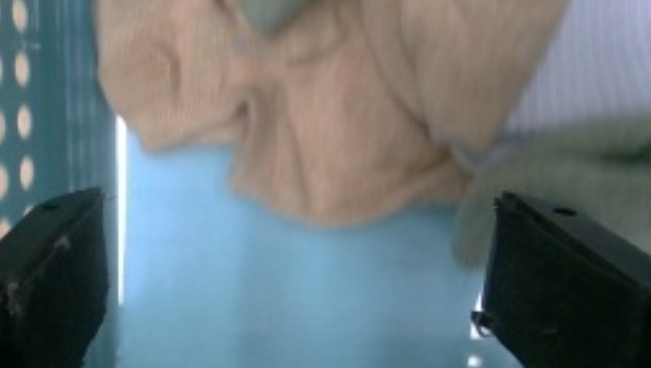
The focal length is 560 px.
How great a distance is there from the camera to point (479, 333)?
19.8cm

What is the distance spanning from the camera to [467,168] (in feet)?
0.531

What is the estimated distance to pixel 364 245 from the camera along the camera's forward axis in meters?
0.188

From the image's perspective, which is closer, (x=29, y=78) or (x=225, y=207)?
(x=29, y=78)

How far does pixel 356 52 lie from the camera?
172 mm

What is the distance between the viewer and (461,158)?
0.513 ft

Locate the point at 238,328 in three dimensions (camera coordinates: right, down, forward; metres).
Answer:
(-0.030, 0.050, 0.190)

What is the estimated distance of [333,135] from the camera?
175 millimetres

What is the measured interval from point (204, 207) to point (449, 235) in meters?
0.080

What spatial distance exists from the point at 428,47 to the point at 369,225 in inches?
2.56

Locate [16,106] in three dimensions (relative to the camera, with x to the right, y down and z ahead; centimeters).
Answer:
(-8.6, -2.2, 14.6)

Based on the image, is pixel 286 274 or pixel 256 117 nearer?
pixel 256 117

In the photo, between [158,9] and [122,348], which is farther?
[122,348]

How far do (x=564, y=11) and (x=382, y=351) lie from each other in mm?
118

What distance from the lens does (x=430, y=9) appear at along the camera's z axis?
5.54 inches

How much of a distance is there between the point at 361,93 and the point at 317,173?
27 mm

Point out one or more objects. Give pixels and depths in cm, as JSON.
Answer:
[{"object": "bare basket floor", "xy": [276, 317], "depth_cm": 19.1}, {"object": "tan cloth", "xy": [315, 86], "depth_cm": 17.2}]

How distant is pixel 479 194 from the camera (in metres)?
0.149
